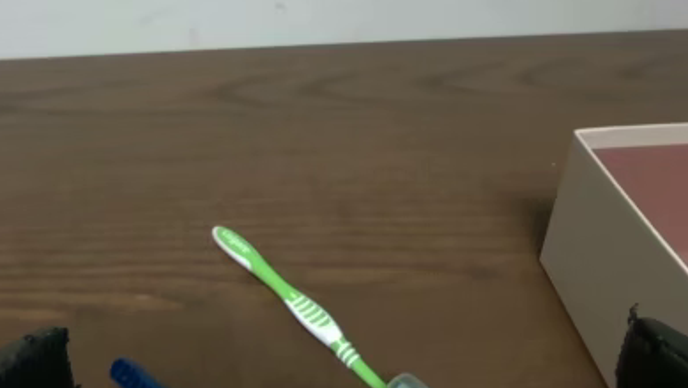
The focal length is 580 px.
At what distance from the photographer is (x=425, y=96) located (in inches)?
20.22

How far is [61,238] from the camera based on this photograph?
35.8cm

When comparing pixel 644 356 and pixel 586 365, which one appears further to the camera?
pixel 586 365

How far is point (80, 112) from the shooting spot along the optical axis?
483mm

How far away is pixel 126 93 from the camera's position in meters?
0.510

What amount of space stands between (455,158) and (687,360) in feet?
1.177

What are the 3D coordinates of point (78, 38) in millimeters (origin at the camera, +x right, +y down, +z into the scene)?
(-267, -156, 560)

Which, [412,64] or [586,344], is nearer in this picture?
[586,344]

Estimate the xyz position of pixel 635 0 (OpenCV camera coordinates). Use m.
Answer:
(0.320, -0.212, 0.617)

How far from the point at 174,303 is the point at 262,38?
34.7cm

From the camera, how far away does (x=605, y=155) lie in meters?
0.300

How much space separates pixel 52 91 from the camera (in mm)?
511

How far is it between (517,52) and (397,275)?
0.351 meters

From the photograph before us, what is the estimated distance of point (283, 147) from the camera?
444mm

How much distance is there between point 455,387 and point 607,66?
415mm

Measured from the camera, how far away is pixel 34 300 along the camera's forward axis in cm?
31.9

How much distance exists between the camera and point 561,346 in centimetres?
30.1

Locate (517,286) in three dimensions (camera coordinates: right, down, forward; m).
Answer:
(0.098, 0.052, 0.333)

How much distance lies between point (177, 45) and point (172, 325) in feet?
1.179

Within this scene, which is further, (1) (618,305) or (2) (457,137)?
(2) (457,137)

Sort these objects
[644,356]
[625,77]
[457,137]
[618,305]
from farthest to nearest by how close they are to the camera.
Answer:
[625,77] > [457,137] > [618,305] > [644,356]

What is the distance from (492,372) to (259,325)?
12.0 cm

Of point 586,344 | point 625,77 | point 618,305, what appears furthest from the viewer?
point 625,77
